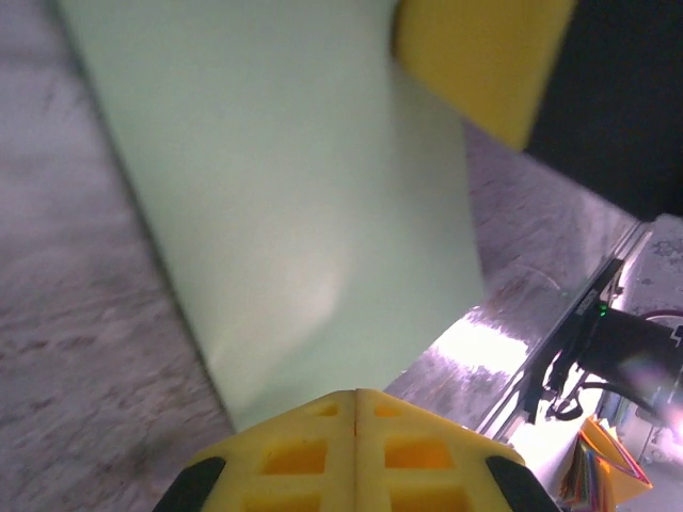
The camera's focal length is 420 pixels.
depth at point 31,398:
7 cm.
camera depth of point 280,84:
8 cm.
point 422,43 depth estimate:
9 cm.
point 485,276 depth beyond point 244,262:
10 cm.
